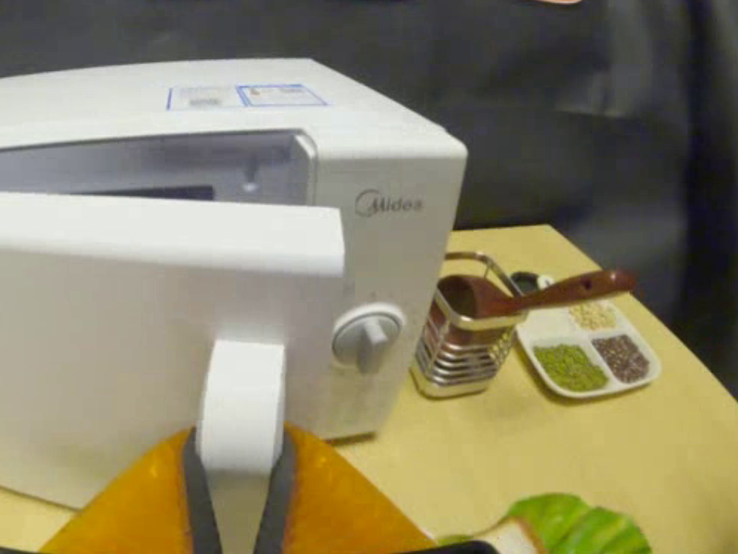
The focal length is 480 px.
how much deeper in the frame is the brown spoon at (x=565, y=288) than the white microwave oven at (x=385, y=174)
Use a full sentence. Answer: Depth-wise, the brown spoon at (x=565, y=288) exceeds the white microwave oven at (x=385, y=174) by 11.0 centimetres.
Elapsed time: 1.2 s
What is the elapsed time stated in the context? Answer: The stated elapsed time is 1.2 s.
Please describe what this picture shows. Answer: A gripper with orange parts is at the handle of a white Midea microwave on a pale table, beside a metal holder with a brown utensil and a white divided dish of grains or beans.
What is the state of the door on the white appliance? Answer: The door is partly open.
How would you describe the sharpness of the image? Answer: Somewhat soft and slightly blurry.
Which object, the surface at (x=425, y=456) or the surface at (x=126, y=553), has more distance to the camera? Use a full sentence. Answer: Out of the surface at (x=425, y=456) and the surface at (x=126, y=553), the one further from the camera is the surface at (x=425, y=456).
